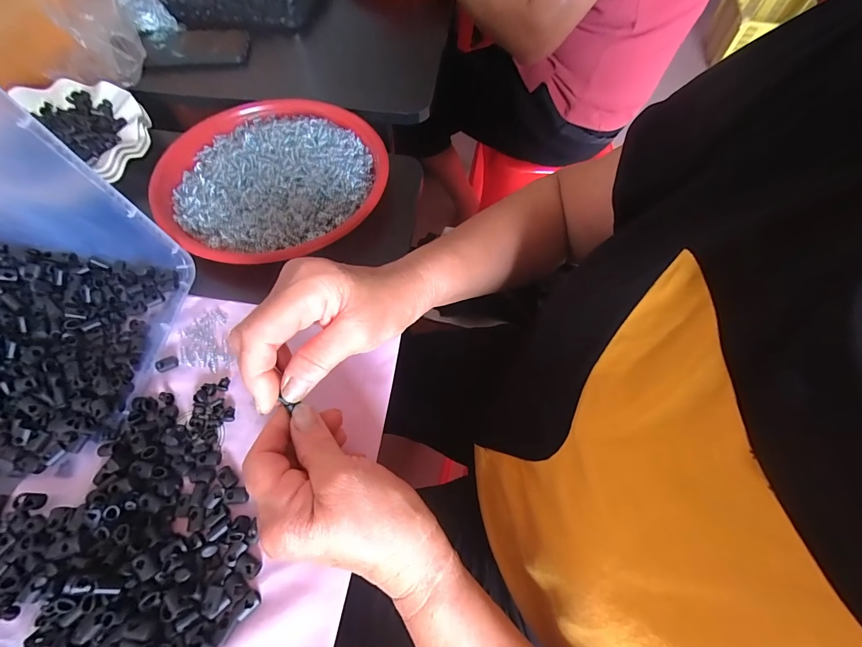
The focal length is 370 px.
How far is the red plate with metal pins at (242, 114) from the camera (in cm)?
39.3
